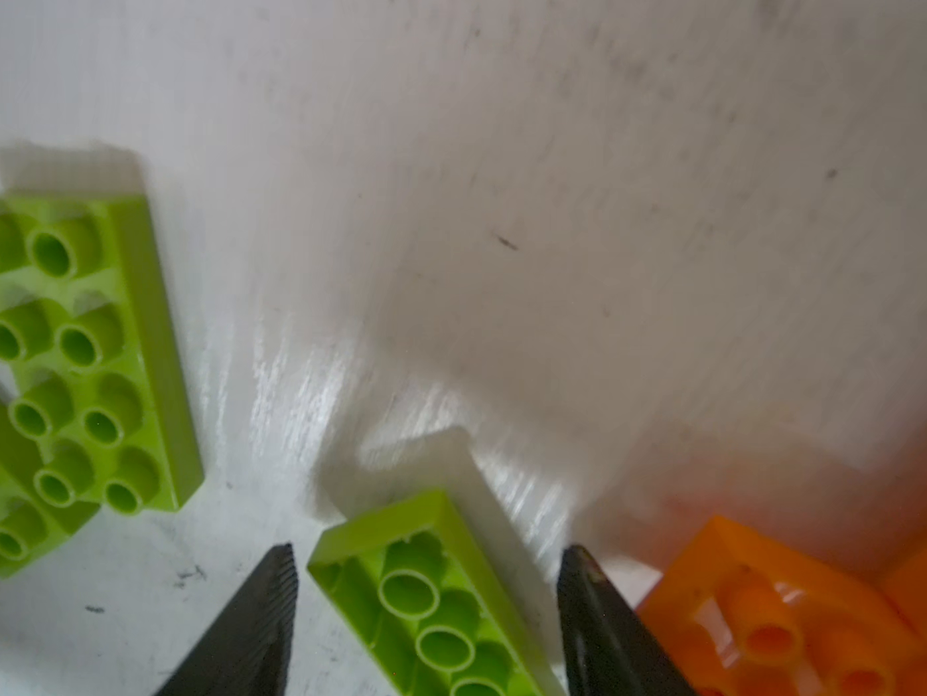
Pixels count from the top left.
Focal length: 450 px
To keep the green brick at (62, 255) from colliding with the lime-green studded plastic brick at (398, 568), which sideways direction in the image should it not be moved, right or left?
Answer: right
Suppose a hand passes sideways just in front of the lens, blocking the lime-green studded plastic brick at (398, 568) earlier than the green brick at (62, 255). From which side, right or left, did it enter?
Answer: right
Which of the lime-green studded plastic brick at (398, 568) or the green brick at (62, 255) has the larger y coordinate if y increases downward in the image?
Answer: the lime-green studded plastic brick
